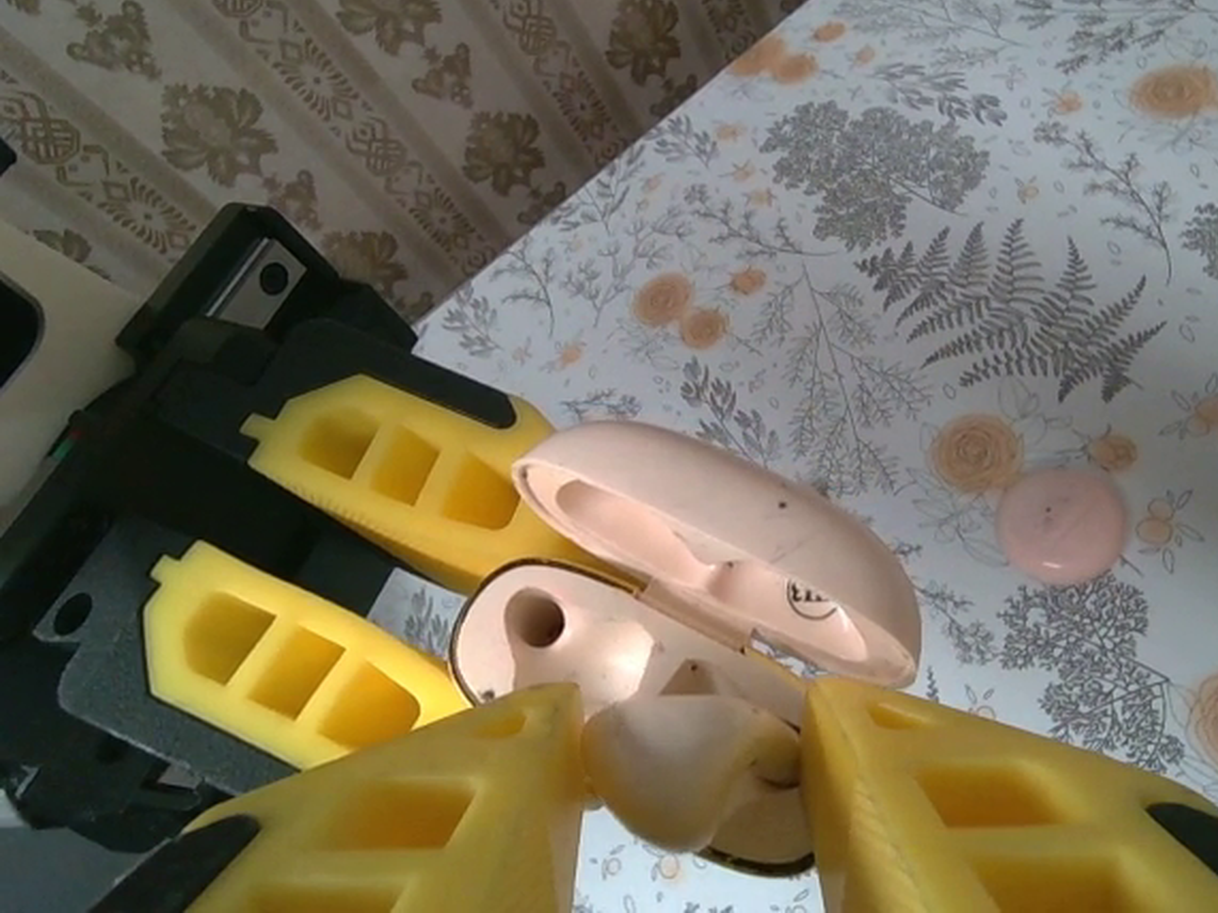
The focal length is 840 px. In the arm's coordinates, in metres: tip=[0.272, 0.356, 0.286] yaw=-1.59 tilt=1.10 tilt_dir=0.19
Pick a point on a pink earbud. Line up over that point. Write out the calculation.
Pink earbud: pixel (683, 764)
Spot straight below the gripper: (699, 717)
Gap right in the image ≈ 0.003 m
Gap up in the image ≈ -0.007 m
Image right, in the arm's axes = (cos(yaw), sin(yaw)) = (cos(-1.59), sin(-1.59)) = (-0.019, -1.000)
Image up, in the arm's axes = (-sin(yaw), cos(yaw)) = (1.000, -0.019)
Move = gap right × image right + gap up × image up = 0.003 × (-0.019, -1.000) + (-0.007) × (1.000, -0.019) = (-0.007, -0.003) m
New position = tip + move = (0.272, 0.356) + (-0.007, -0.003) = (0.265, 0.353) m
Length of the move = √((-0.007)² + (-0.003)²) = 0.008 m
Already lined up (within 0.02 m)? 0.008 < 0.02, so yes
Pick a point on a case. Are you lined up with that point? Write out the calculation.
Case: pixel (545, 636)
Spot straight below the gripper: (699, 717)
Gap right in the image ≈ -0.022 m
Gap up in the image ≈ 0.014 m
Image right, in the arm's axes = (cos(yaw), sin(yaw)) = (cos(-1.59), sin(-1.59)) = (-0.019, -1.000)
Image up, in the arm's axes = (-sin(yaw), cos(yaw)) = (1.000, -0.019)
Move = gap right × image right + gap up × image up = -0.022 × (-0.019, -1.000) + 0.014 × (1.000, -0.019) = (0.014, 0.022) m
New position = tip + move = (0.272, 0.356) + (0.014, 0.022) = (0.286, 0.378) m
Length of the move = √(0.014² + 0.022²) = 0.026 m
Lined up (within 0.02 m)? 0.026 ≥ 0.02, so no
